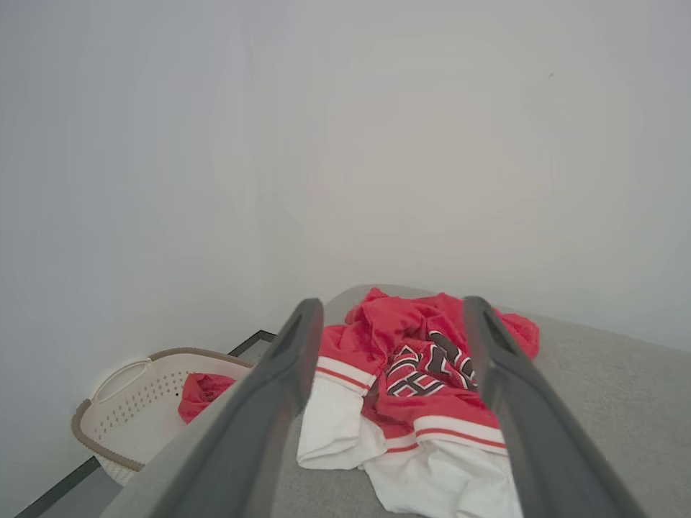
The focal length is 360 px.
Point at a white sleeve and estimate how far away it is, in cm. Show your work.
Location: (342, 441)
Endpoints: (303, 420), (382, 434)
Span in pixels = sqrt((382 - 303)^2 + (434 - 420)^2) = 80 px
True span: about 6.4 cm
Depth = focal length * true span / span in pixels = 360 * 6.4 / 80 = 28.8 cm
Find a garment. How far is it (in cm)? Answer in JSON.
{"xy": [400, 423], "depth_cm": 28.5}
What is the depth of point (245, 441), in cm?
6.2
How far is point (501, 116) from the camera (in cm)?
58.2
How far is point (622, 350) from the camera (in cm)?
39.2
